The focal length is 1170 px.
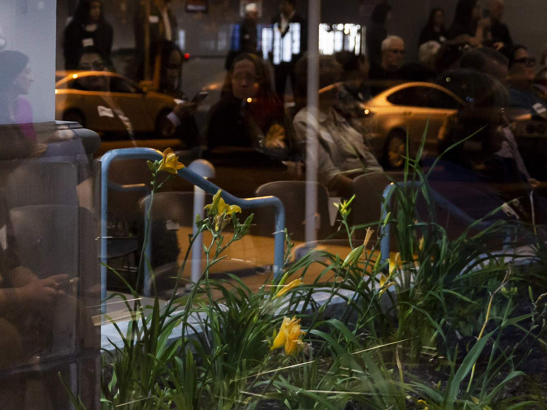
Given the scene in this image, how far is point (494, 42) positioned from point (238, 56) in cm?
145

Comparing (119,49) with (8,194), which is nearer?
(8,194)

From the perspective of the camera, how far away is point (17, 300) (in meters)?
3.10

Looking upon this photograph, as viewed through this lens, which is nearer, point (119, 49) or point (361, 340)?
point (361, 340)

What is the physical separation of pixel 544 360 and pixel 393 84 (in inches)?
63.4

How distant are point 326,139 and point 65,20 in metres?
1.55

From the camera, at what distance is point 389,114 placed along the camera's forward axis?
14.6 feet

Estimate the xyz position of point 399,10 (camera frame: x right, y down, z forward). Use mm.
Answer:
(481, -748, 4546)

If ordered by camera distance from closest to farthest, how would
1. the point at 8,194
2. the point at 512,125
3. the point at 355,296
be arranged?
the point at 8,194 < the point at 355,296 < the point at 512,125

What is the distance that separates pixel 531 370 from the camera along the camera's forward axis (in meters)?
3.06

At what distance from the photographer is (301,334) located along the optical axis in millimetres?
3471

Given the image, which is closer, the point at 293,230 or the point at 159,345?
the point at 159,345

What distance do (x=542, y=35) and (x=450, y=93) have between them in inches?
16.4

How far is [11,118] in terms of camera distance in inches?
121

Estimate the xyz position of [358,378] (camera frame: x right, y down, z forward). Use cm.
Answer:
(22, 45, 316)

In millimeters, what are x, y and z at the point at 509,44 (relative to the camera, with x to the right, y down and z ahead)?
(787, -544, 4035)

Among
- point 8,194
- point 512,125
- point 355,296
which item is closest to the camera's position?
point 8,194

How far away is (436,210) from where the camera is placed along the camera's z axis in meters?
3.81

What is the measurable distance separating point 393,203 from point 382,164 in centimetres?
40

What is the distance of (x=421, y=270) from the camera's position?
3.64m

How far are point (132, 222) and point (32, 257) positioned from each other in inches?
60.0

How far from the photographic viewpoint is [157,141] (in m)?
4.59

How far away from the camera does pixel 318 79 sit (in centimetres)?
572
